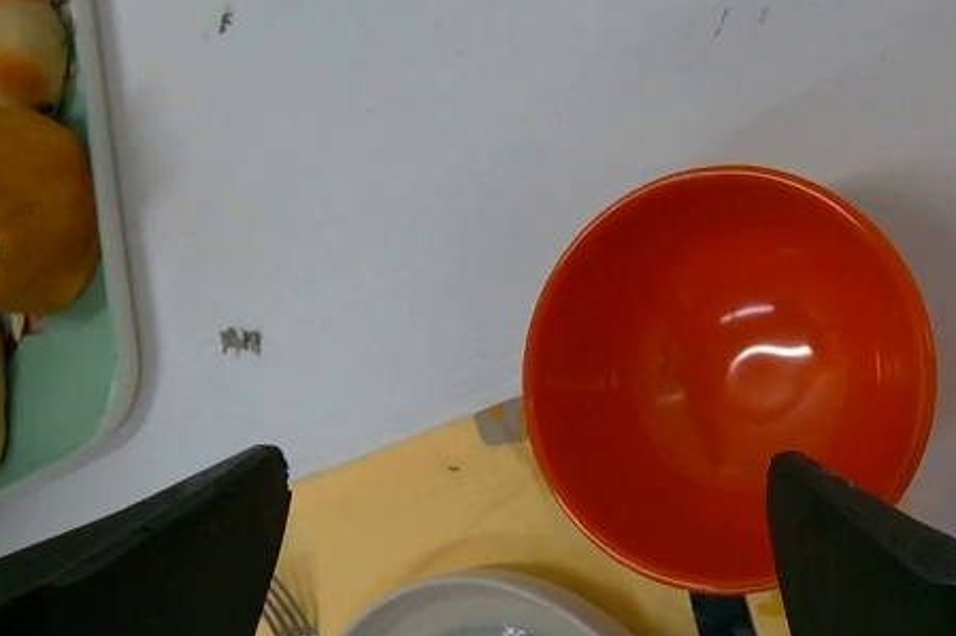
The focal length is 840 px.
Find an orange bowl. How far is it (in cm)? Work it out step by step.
Pixel: (729, 369)
Opposite edges: (552, 492), (900, 254)
Apparent size = √((900 − 552)² + (492 − 254)²) = 422 px
Actual size ≈ 11.0 cm
Depth = focal length × actual size / apparent size = 840 × 11.0 / 422 = 21.9 cm
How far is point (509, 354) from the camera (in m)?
0.32
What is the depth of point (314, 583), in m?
0.36
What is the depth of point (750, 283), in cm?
23.9
